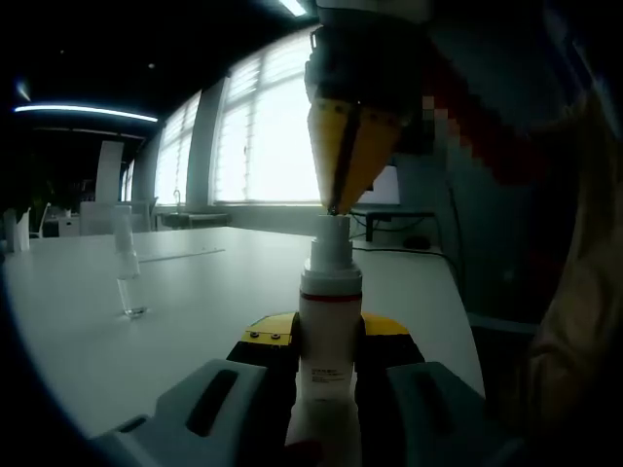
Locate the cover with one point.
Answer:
(125, 249)

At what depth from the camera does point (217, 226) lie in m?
1.73

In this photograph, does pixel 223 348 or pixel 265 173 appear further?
pixel 265 173

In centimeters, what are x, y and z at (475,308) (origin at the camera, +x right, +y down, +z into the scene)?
(88.0, 45.2, 83.0)

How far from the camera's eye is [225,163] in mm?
1985

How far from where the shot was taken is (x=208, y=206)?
2.03 m

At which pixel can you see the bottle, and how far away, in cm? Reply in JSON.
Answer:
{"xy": [328, 341], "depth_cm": 8.6}

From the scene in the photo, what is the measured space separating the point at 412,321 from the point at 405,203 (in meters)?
0.96

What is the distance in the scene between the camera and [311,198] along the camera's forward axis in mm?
1477

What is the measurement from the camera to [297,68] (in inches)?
59.54

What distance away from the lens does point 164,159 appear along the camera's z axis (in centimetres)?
297.5

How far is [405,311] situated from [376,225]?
0.86 m

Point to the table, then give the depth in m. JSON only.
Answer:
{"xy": [195, 291], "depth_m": 0.254}

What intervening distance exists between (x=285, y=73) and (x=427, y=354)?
2192mm

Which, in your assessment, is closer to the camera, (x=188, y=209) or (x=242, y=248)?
(x=242, y=248)

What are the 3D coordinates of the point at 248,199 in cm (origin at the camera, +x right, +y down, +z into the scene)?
(-61.2, -24.8, 178.7)

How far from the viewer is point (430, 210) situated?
97.0cm

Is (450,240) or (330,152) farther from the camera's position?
(450,240)

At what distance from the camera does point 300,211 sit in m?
1.47

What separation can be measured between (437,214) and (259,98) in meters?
1.90
